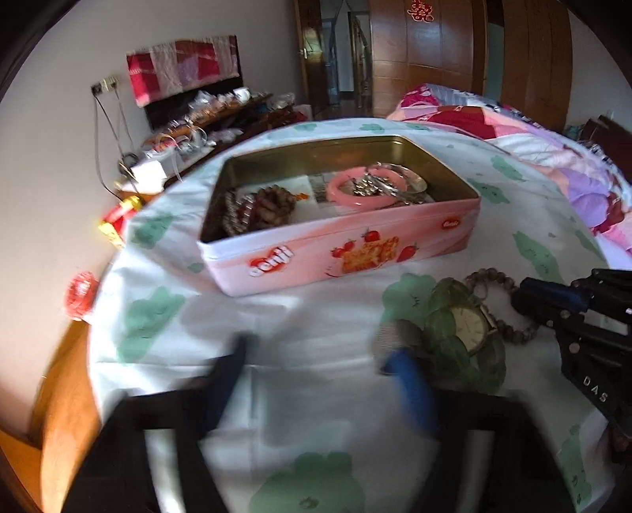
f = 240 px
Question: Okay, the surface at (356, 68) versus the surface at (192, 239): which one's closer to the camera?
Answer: The surface at (192, 239)

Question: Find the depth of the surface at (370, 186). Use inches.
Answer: 8.5 inches

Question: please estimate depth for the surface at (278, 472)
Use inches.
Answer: 3.0 inches

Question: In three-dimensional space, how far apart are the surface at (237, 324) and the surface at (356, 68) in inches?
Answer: 198.1 inches

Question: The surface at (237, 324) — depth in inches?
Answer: 5.5 inches

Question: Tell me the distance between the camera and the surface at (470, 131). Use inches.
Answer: 22.8 inches

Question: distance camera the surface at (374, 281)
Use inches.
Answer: 6.3 inches

